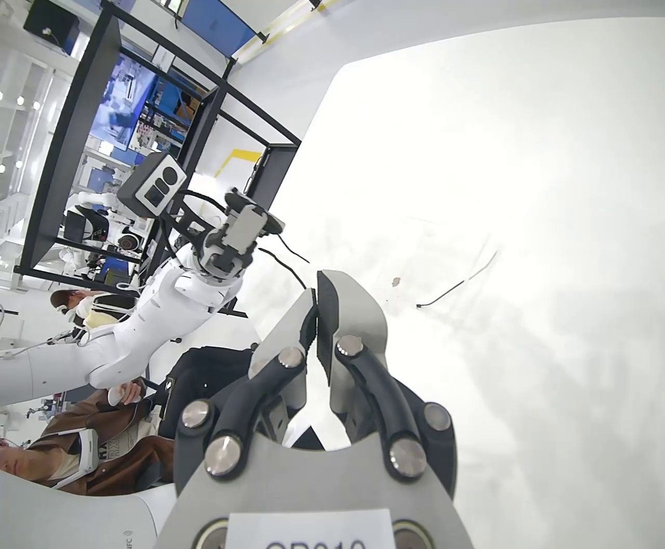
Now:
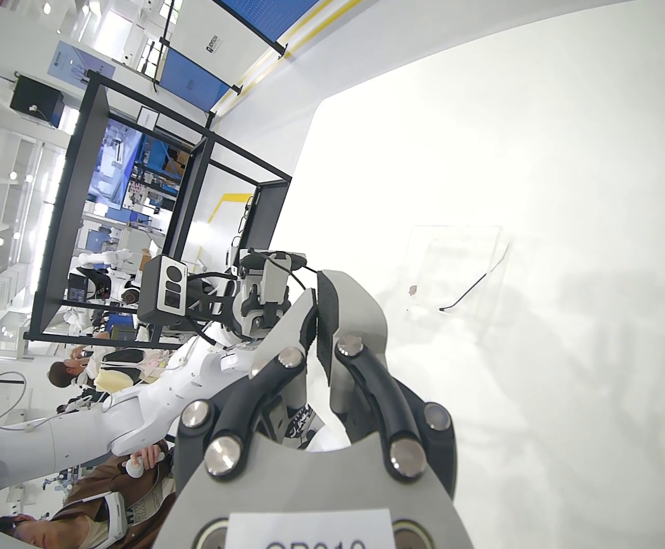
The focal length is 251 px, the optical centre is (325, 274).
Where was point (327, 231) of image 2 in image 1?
[324, 207]
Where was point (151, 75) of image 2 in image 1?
[175, 9]
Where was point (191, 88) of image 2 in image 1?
[214, 29]
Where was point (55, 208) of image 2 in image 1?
[54, 138]
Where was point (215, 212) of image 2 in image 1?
[223, 167]
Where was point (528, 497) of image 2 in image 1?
[462, 495]
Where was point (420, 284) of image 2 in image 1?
[403, 277]
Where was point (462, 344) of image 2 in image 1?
[431, 342]
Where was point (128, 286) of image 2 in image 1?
[125, 231]
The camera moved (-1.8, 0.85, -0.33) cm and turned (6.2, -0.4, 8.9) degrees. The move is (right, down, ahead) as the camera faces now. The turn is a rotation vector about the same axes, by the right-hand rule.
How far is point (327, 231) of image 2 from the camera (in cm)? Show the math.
Match in image 1: (324, 207)
Lens distortion: small
Corrected for the turn = (324, 207) rotated by (-6.2, 0.4, -8.9) degrees = (318, 236)
Shift in x = 318 - 327 = -9 px, too small to triangulate
Depth by eye ~ 48.5 cm
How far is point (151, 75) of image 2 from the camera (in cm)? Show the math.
Match in image 1: (175, 9)
Lens distortion: too large to triangulate
Depth by eye ~ 432.6 cm
